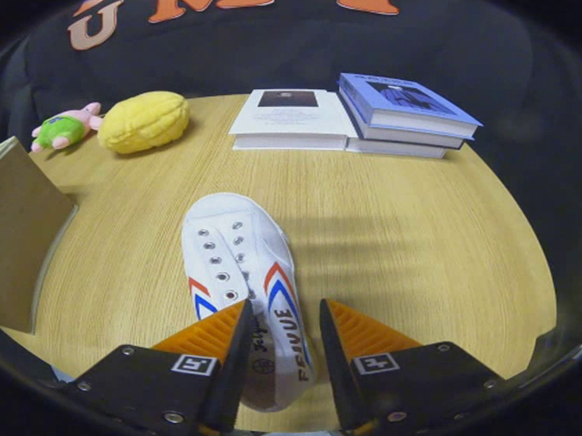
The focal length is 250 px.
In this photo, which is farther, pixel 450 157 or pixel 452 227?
pixel 450 157

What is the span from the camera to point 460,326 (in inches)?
7.04

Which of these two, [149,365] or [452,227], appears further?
[452,227]

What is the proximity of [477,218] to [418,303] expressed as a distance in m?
0.173

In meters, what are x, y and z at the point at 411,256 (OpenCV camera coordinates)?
(0.122, 0.044, 0.235)

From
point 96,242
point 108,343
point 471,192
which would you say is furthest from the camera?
point 471,192

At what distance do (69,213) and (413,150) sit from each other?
494mm

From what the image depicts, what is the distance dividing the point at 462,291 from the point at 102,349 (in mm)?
353

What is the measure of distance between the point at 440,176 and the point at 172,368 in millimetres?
388

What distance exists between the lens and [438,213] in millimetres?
274

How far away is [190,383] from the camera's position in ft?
0.199

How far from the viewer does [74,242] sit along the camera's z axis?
23.1cm

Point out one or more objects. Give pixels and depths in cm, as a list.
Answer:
- shoe [247, 277]: 17.4 cm

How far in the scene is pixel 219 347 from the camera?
9.6cm

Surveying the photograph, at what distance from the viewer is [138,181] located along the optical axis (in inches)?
12.06

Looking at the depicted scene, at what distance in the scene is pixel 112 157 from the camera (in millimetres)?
354

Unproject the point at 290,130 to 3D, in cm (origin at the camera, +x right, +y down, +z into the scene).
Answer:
(0.0, -13.8, 33.3)

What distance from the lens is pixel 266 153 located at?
343mm
